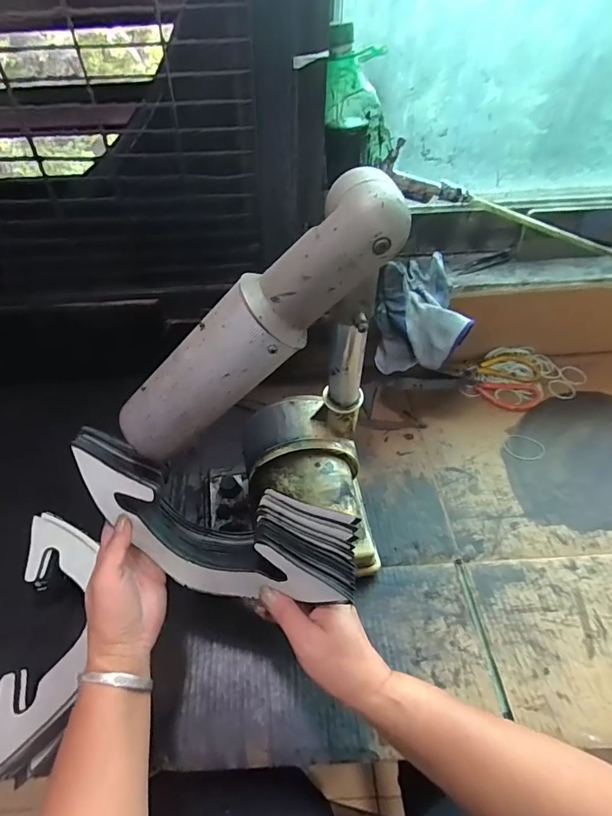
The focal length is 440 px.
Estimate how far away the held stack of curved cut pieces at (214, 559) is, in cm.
41.8
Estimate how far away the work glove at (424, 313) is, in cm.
64.3
